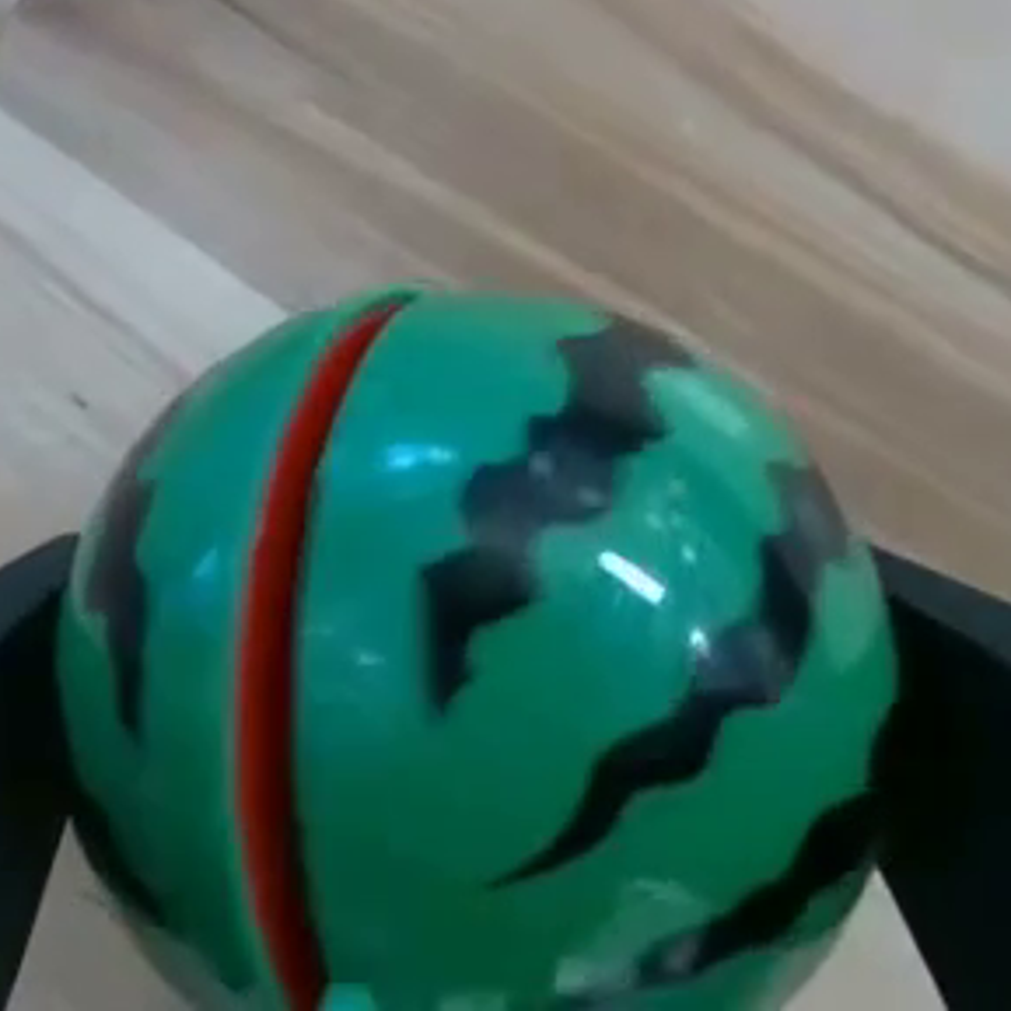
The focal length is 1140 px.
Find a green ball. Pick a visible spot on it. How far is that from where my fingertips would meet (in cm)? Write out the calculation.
Where the fingertips would meet: at (455, 581), depth ≈ 10.9 cm
Green ball: at (484, 676), depth ≈ 6.8 cm
Forward = object depth - fingertip depth = 6.8 - 10.9 = -4.1 cm
Right of the fingertips ≈ -0.2 cm
Down from the fingertips ≈ -0.1 cm
Total distance = √(forward² + right² + down²) = √((-4.1)² + (-0.2)² + (-0.1)²) = 4.1 cm
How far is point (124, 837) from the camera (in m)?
0.077
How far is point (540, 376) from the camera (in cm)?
7.6
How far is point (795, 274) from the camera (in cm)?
12.0
